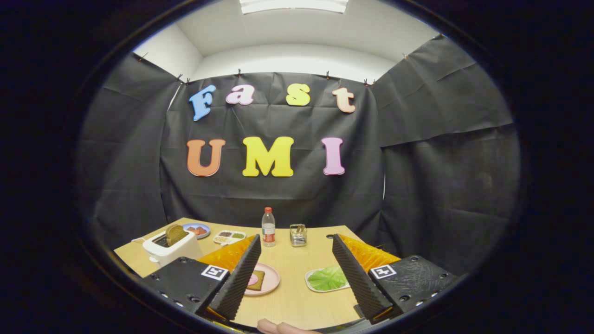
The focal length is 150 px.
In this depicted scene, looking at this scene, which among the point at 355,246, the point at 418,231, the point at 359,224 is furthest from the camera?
the point at 359,224

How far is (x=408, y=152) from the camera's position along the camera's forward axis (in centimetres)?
81.1

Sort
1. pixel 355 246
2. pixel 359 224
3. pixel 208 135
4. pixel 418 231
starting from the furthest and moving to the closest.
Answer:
1. pixel 359 224
2. pixel 208 135
3. pixel 418 231
4. pixel 355 246

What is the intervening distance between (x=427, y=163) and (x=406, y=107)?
0.477 metres

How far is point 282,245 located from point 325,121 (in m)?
0.989

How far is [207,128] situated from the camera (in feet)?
3.132

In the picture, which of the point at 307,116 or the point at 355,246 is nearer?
the point at 355,246

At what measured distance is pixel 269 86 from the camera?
40.88 inches

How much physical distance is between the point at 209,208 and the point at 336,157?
1.036 meters

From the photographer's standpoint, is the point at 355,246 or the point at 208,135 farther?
the point at 208,135

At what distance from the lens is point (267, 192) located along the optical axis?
1011 mm

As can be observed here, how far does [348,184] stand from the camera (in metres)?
1.081

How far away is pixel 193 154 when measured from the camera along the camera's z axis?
918 millimetres

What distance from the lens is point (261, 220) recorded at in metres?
0.979

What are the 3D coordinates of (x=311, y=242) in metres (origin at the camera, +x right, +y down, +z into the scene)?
(0.054, 0.434, 0.691)

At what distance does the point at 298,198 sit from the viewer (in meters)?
1.038

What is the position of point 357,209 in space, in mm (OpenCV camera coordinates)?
(430, 348, 1063)

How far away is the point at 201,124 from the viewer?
94.8cm

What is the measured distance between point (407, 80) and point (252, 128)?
1.263 meters

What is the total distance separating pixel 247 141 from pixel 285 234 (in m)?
0.757

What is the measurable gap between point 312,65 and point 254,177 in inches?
50.78

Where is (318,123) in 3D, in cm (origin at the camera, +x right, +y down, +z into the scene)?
(13.0, -40.2, 107.5)

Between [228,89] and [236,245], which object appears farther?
[228,89]
